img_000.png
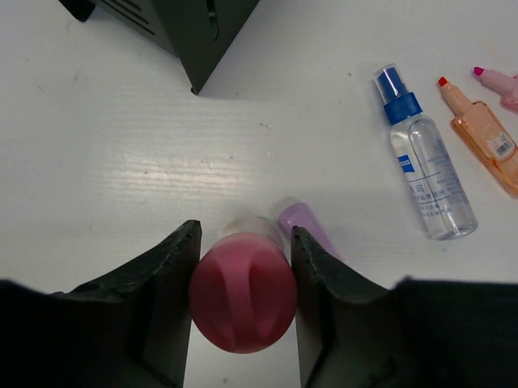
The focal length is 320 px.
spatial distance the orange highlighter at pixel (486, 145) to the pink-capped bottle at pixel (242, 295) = 0.233 metres.
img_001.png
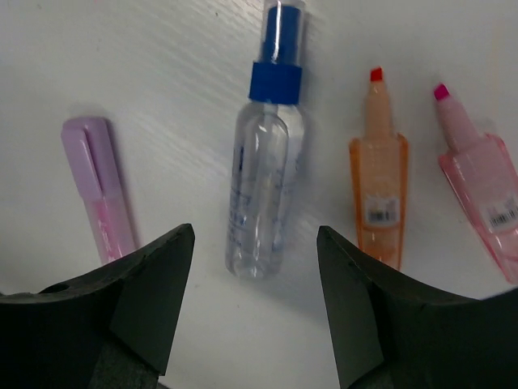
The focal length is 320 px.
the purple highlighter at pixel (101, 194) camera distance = 0.182 metres.
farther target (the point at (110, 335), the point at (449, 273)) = The point at (449, 273).
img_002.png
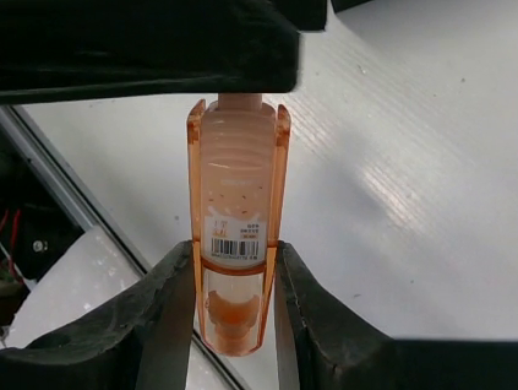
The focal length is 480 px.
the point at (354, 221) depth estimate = 0.366 metres.
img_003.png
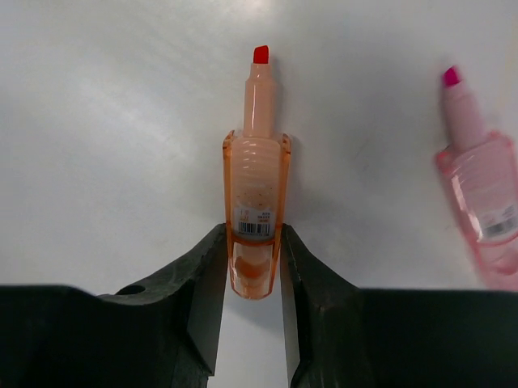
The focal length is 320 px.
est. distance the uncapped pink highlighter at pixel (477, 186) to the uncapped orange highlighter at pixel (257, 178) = 0.089 metres.
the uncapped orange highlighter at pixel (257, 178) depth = 0.124 metres.
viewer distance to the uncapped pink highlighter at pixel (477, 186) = 0.127 metres.
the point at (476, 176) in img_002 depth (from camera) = 0.345 metres.
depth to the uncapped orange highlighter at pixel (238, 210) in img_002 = 0.133 metres.
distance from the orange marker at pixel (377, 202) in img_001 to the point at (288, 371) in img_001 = 0.149 metres.
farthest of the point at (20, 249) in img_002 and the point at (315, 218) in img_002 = The point at (20, 249) in img_002.
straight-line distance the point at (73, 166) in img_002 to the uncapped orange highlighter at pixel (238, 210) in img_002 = 0.362 metres.
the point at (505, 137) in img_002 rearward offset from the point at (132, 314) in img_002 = 0.255 metres.
